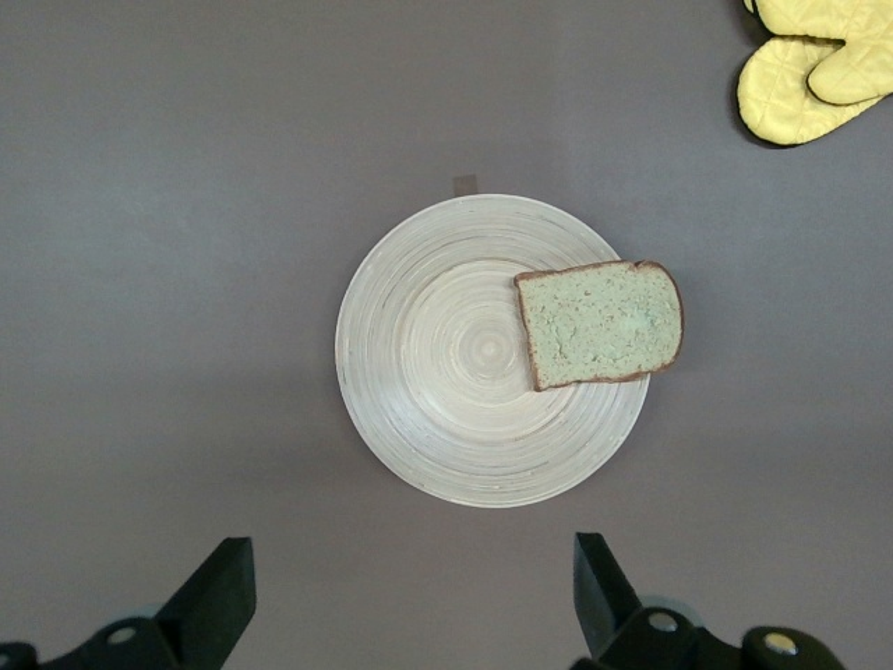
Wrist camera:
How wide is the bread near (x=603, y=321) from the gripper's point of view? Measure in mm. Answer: 139
